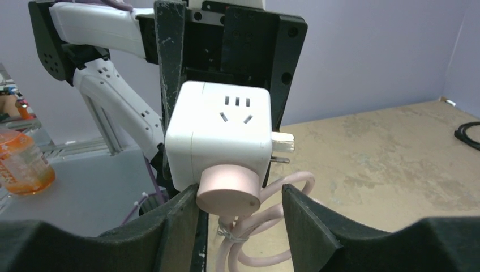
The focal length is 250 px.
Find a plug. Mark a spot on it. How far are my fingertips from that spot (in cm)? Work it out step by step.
Where the fingertips would meet: at (241, 183), depth ≈ 14.8 cm
Plug: at (219, 144), depth ≈ 12.7 cm
Ahead = object depth - fingertip depth = 12.7 - 14.8 = -2.1 cm
Right of the fingertips ≈ -1.1 cm
Down from the fingertips ≈ -2.4 cm
Distance = √(ahead² + right² + down²) = √((-2.1)² + (-1.1)² + (-2.4)²) = 3.4 cm
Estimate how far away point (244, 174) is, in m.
0.131
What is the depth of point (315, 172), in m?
0.549
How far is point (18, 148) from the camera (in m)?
0.575
